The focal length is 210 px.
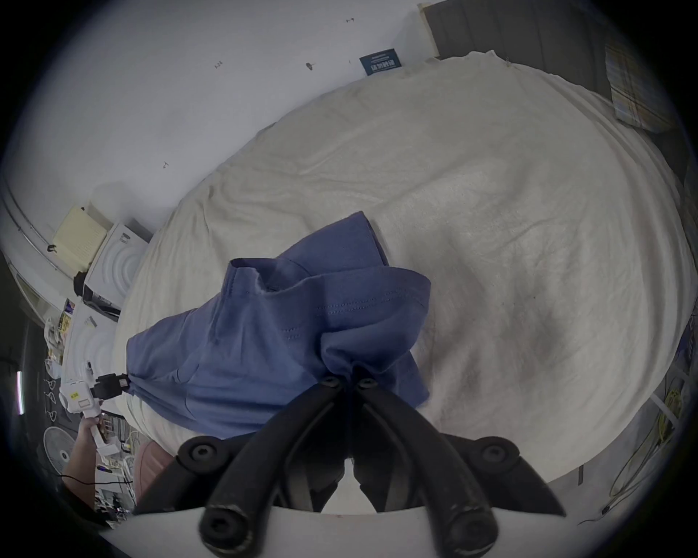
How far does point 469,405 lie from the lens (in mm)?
89

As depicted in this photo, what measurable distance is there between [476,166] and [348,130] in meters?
0.229

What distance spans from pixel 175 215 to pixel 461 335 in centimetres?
113.3

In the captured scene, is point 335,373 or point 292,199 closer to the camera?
point 335,373

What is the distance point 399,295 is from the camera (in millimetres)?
112

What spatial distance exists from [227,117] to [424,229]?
1.152 meters

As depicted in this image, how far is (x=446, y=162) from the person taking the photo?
172mm

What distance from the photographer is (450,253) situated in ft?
0.442

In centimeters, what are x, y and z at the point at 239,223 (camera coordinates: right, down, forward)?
(-16.8, -8.6, 28.3)

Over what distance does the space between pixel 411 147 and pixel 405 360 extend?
0.223 meters

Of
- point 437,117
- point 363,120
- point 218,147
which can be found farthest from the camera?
point 218,147

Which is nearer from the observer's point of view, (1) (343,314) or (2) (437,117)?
(1) (343,314)

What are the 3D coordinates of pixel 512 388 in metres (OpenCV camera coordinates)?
(0.092, 0.062, 0.082)

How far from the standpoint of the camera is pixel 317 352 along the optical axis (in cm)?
11.2

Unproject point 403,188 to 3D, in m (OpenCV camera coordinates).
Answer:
(0.052, -0.085, 0.178)

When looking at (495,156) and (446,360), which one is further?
(495,156)

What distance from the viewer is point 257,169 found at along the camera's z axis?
380 millimetres

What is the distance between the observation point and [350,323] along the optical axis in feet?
0.376

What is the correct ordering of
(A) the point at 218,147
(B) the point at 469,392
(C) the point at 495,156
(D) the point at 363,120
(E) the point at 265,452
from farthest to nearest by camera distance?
(A) the point at 218,147 > (D) the point at 363,120 > (C) the point at 495,156 > (B) the point at 469,392 > (E) the point at 265,452

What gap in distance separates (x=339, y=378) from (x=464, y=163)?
21.3 centimetres

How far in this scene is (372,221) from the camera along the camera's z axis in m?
0.174

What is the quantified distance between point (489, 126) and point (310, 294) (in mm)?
282

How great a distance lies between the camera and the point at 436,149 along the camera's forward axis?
0.609 ft
